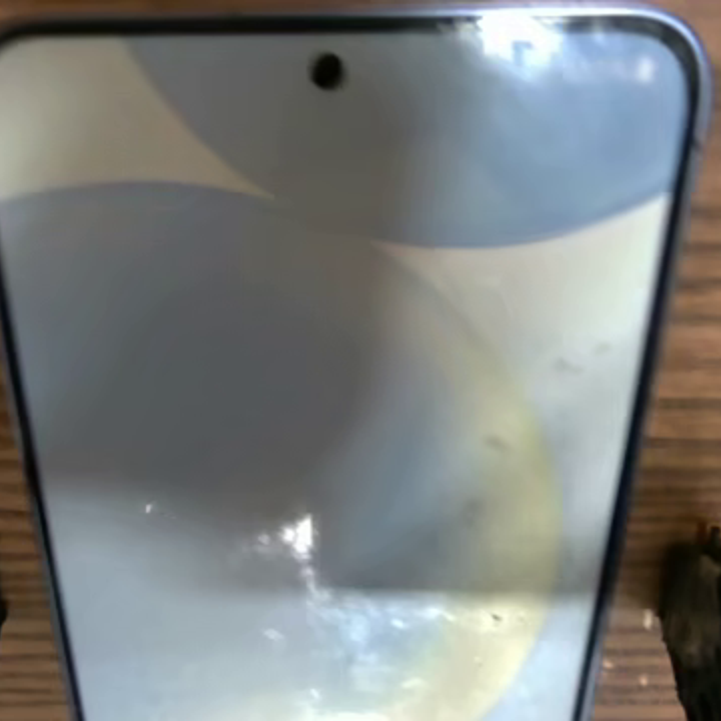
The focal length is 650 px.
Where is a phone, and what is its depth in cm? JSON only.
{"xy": [335, 211], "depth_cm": 7.8}
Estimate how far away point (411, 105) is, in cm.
7.3
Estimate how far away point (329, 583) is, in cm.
9.7
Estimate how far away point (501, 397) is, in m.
0.09
